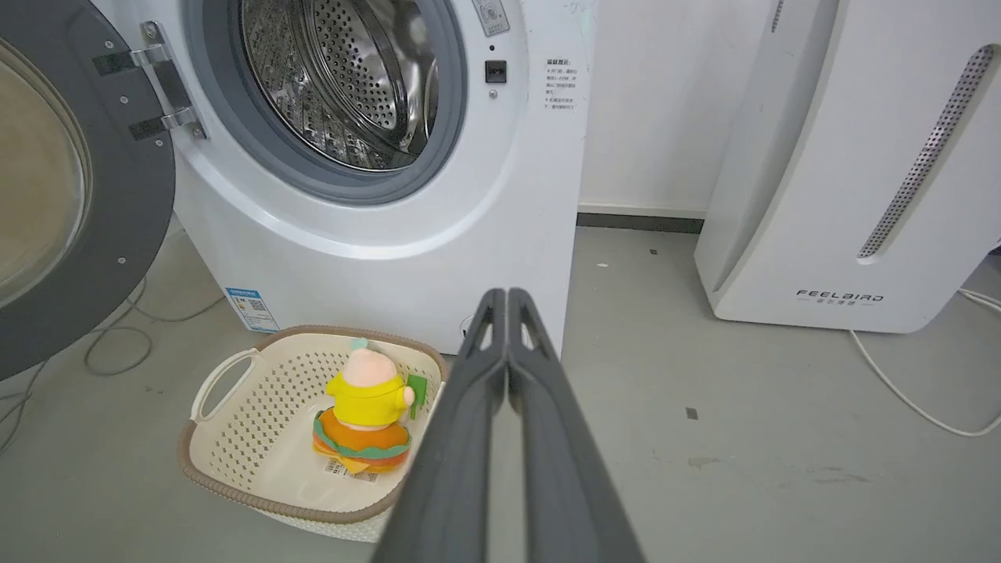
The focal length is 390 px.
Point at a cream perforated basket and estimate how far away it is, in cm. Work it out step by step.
Pixel: (248, 456)
Endpoints: (270, 516), (344, 328)
Size in the image = √((344 - 270)² + (516 - 328)²) = 202 px
Physical size ≈ 25.1 cm
Depth = focal length · physical size / size in the image = 390 · 25.1 / 202 = 48.5 cm
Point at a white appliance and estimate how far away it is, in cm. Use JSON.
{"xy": [853, 227], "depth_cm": 57.0}
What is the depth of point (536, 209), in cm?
47.0
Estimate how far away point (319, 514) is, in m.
0.37
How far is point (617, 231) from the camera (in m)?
1.04
